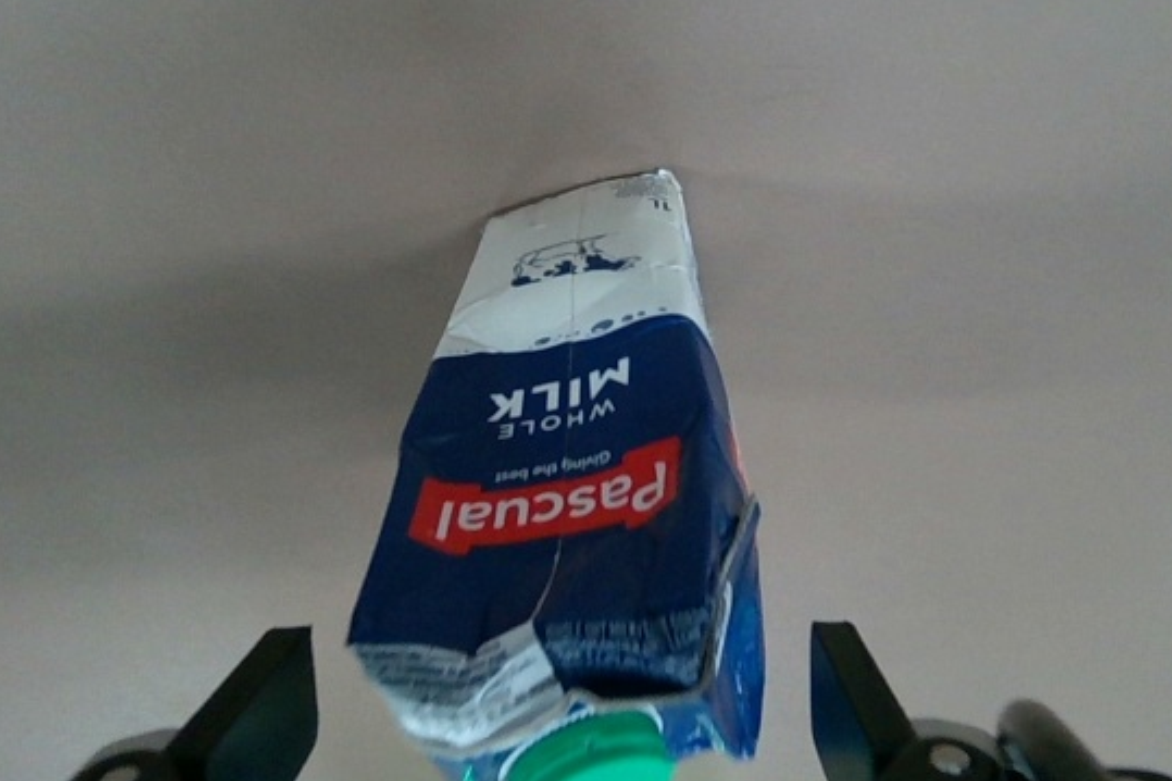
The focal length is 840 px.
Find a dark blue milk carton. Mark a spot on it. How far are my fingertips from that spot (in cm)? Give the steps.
Where the fingertips would meet: at (562, 638), depth ≈ 16.4 cm
Dark blue milk carton: at (557, 621), depth ≈ 14.1 cm
Forward = object depth - fingertip depth = 14.1 - 16.4 = -2.3 cm
Right of the fingertips ≈ 0.1 cm
Down from the fingertips ≈ -1.1 cm
Straight-line distance = sqrt(forward^2 + right^2 + down^2) = sqrt((-2.3)^2 + 0.1^2 + (-1.1)^2) = 2.6 cm
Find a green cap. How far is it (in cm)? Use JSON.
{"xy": [601, 769], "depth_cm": 14.9}
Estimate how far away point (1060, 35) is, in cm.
28.8
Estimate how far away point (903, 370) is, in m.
0.351
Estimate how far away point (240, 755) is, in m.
0.119
